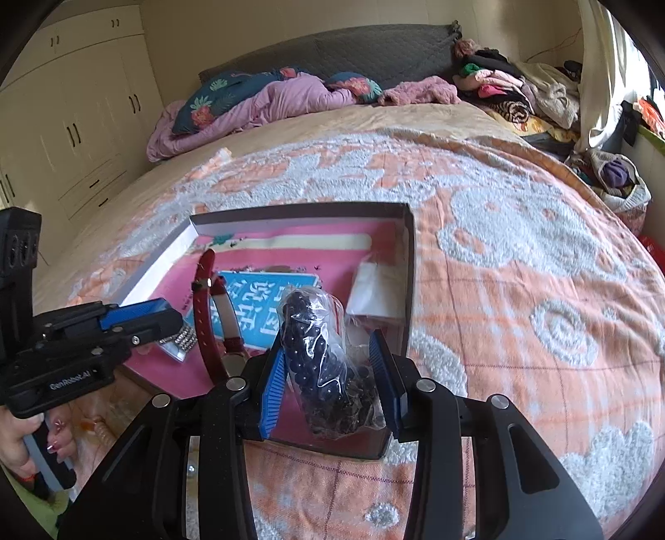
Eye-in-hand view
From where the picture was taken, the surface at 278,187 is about 42 centimeters away.
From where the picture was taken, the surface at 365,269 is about 20 centimeters away.
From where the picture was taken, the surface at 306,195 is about 38 centimeters away.
